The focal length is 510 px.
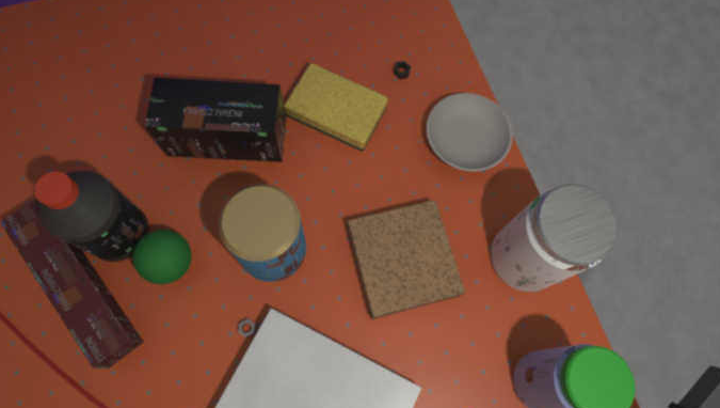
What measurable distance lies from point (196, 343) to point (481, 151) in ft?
1.270

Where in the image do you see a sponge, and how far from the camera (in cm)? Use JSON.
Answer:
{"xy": [336, 106], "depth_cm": 60.3}

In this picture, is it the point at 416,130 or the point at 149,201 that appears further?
the point at 416,130

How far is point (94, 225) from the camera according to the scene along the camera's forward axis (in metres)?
0.469

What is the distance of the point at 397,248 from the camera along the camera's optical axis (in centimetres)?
55.0

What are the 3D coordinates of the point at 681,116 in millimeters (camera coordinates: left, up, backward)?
(-1033, 280, -1634)

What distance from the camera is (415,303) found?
20.93 inches

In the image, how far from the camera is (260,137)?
543 mm

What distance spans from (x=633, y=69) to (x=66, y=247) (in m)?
1.742

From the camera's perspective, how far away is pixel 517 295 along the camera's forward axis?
0.565 meters

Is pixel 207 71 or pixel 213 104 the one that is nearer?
pixel 213 104

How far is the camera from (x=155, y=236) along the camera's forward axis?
516 mm

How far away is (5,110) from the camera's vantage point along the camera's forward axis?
61.1 cm

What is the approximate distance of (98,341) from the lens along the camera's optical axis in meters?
0.496

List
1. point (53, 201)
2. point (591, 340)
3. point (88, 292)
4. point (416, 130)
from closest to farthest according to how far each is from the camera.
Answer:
point (53, 201), point (88, 292), point (591, 340), point (416, 130)

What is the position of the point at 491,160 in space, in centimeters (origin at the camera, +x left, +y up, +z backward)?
(-15.5, 5.1, -60.3)

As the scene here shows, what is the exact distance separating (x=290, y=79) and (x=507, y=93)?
1157 millimetres

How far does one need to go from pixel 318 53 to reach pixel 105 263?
353 mm

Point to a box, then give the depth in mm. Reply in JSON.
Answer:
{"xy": [404, 259], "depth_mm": 547}
